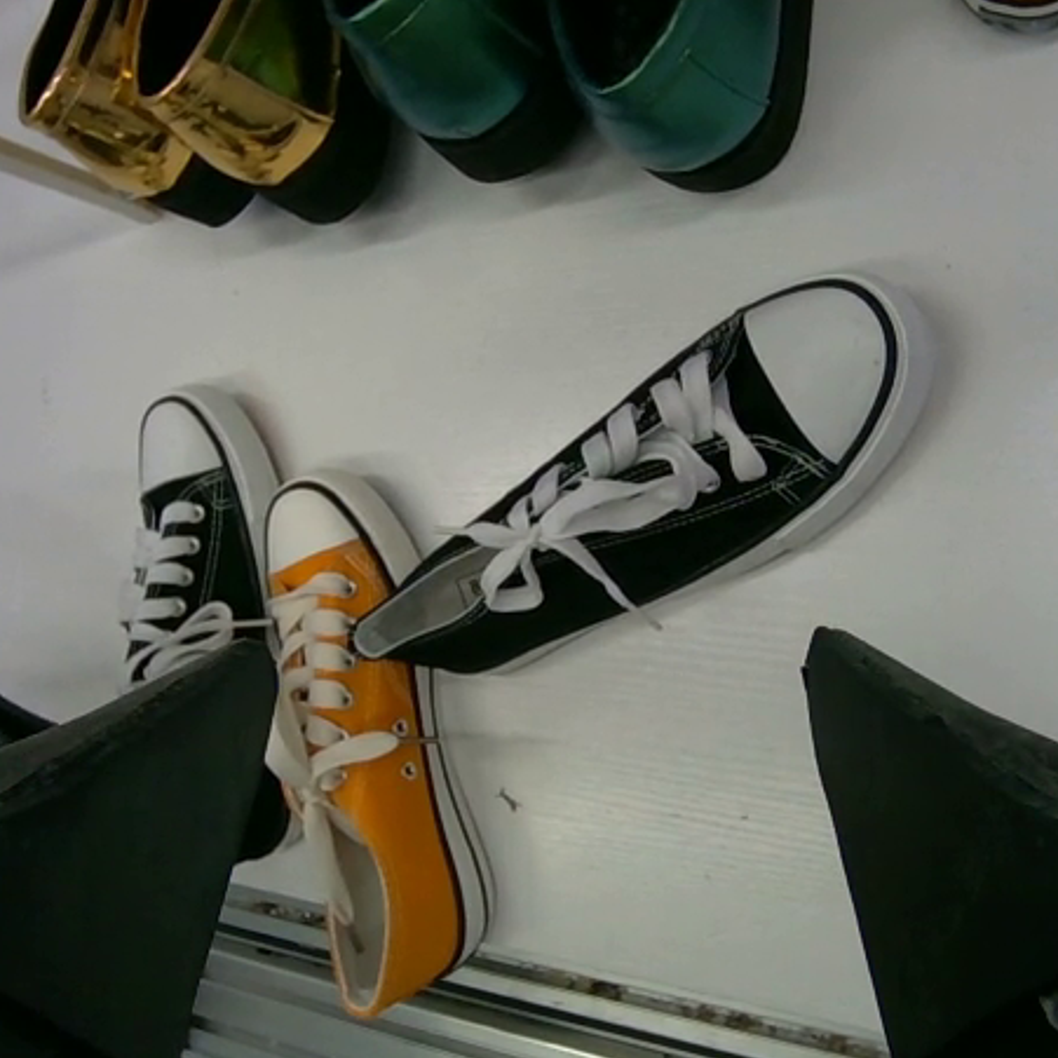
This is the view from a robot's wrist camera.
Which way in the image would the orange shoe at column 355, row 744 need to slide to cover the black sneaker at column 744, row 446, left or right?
Right
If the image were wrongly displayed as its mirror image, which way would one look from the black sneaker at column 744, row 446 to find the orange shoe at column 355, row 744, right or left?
Right
